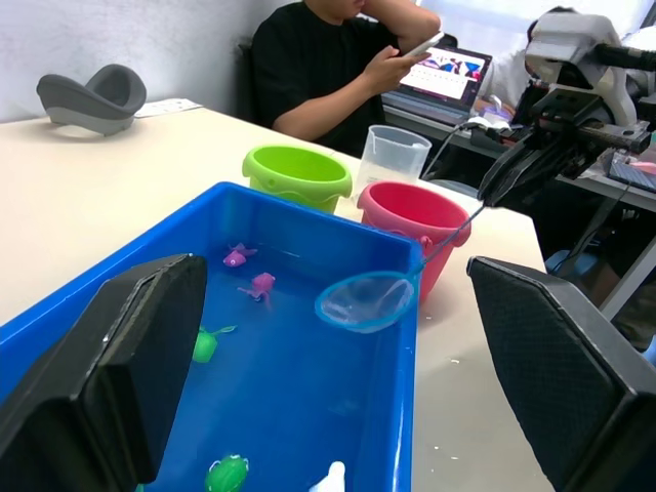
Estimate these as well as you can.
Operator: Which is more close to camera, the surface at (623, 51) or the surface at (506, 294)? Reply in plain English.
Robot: Comparing the surface at (623, 51) with the surface at (506, 294), the nearer to the camera is the surface at (506, 294).
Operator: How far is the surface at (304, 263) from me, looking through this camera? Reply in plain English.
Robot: The surface at (304, 263) lies at roughly 37.9 centimetres from the camera.
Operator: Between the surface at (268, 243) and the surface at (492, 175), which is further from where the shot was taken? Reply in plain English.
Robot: Of the pair the surface at (492, 175) and the surface at (268, 243), the one farther out is the surface at (268, 243).
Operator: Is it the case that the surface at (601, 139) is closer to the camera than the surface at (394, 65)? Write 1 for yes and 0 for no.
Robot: 1
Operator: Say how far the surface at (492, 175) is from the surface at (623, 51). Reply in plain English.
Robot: A straight line from the surface at (492, 175) to the surface at (623, 51) would be 10.3 centimetres long.
